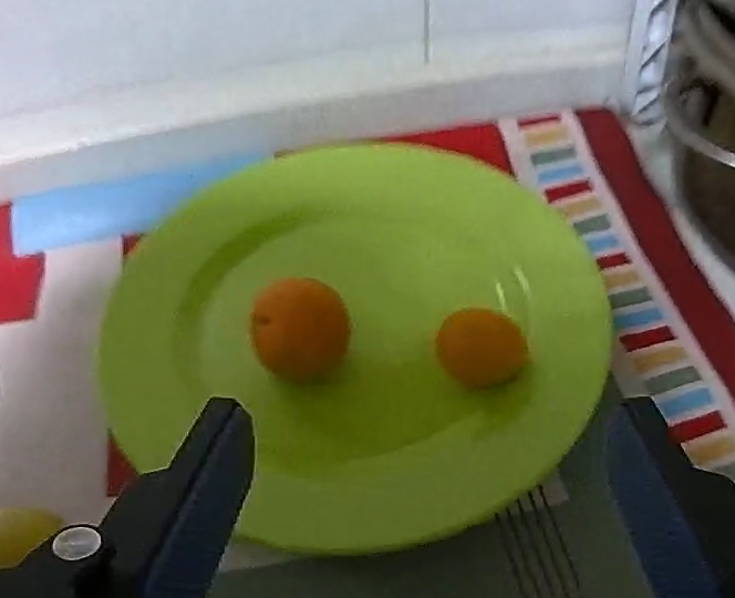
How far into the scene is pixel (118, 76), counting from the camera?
34.1 cm
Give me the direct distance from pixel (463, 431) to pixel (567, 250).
10.0 cm
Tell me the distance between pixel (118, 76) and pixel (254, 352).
18.0 cm
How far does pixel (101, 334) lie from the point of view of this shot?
28.6 cm
